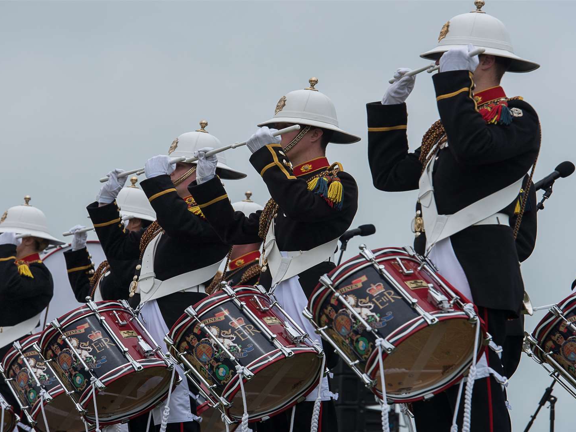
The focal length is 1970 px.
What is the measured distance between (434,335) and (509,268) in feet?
1.63

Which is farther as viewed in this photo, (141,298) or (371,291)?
(141,298)

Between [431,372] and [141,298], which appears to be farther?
[141,298]

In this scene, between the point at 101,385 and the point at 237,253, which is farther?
the point at 237,253

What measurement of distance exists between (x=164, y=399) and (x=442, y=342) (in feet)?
12.7

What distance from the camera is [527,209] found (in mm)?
9861

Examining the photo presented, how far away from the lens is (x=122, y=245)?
45.4ft

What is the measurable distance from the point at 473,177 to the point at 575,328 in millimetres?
1037

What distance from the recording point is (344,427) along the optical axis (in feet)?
60.1

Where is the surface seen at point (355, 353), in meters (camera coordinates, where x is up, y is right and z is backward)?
(-0.56, 0.28, -8.07)

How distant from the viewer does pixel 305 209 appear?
10143mm

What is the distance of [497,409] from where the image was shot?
8192 millimetres

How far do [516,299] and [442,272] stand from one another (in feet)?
1.34

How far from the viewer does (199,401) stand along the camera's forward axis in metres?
12.4

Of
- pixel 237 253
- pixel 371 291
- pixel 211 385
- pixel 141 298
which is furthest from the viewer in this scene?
pixel 237 253

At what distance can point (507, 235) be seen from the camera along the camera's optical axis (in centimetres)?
847

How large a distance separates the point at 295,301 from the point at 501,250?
2413mm

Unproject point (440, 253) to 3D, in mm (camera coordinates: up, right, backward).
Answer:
(-162, 662, -8557)

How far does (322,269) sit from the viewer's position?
1064 cm

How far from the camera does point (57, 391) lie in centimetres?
1248

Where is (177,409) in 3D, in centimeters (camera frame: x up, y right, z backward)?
(-115, -66, -1174)

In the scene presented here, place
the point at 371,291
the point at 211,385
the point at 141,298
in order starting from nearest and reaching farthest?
the point at 371,291 < the point at 211,385 < the point at 141,298

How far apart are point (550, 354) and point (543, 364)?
0.60ft
